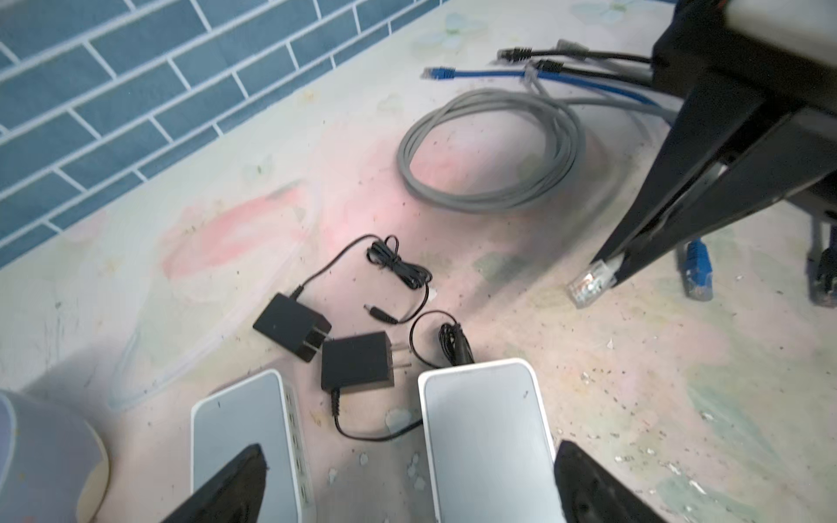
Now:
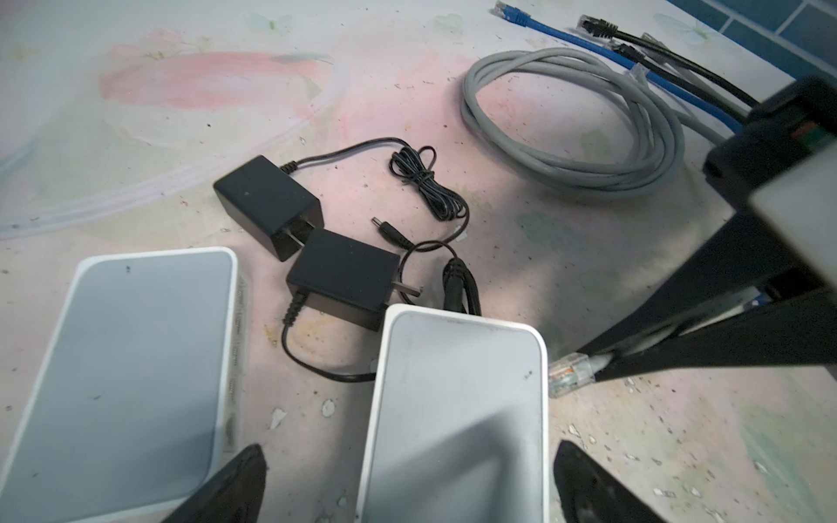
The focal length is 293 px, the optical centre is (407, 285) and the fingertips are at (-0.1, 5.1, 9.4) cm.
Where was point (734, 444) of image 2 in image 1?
[681, 403]
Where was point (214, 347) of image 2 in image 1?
[281, 442]
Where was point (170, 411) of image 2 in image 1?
[267, 492]
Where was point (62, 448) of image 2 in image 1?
out of view
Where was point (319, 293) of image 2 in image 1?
[346, 385]
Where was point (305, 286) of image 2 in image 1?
[336, 385]
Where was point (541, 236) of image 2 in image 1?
[495, 273]
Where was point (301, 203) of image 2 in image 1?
[311, 322]
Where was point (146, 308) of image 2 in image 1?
[236, 428]
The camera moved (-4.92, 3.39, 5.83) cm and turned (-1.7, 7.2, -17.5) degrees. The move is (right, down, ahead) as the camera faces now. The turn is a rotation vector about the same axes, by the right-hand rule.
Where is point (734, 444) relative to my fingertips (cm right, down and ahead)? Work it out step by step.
Match in image 1: (681, 403)
Lens distortion: small
Without the rotation = (681, 403) rotated by (1.7, -7.2, 17.5) degrees = (576, 446)
Disparity in x = 576 - 734 = -158 px
Pixels from centre = 576 - 407 = 169 px
Depth = (focal length * move right - pixels from centre * move ahead) / disparity = (293 * (-4.92) - 169 * 5.83) / (-158) = (-1441.56 - 985.27) / (-158) = -2426.83 / (-158) = 15.4 cm
Right of the camera ~ 17.3 cm
Down from the camera ~ 7.8 cm
Offset = (right, down, depth) - fingertips = (17.3, 7.8, 15.4) - (-0.1, 5.1, 9.4) = (17.4, 2.7, 6.0) cm
Between the fingers? no
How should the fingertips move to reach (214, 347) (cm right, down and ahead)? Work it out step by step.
Match in image 1: (281, 442)
Lens distortion: small, but non-square pixels can throw off triangulation
Depth ~ 12.8 cm
Right of the camera ~ -8.4 cm
Down from the camera ~ 2.5 cm
Offset = (right, down, depth) - fingertips = (-8.4, 2.5, 12.8) - (-0.1, 5.1, 9.4) = (-8.3, -2.6, 3.4) cm
Between the fingers? no
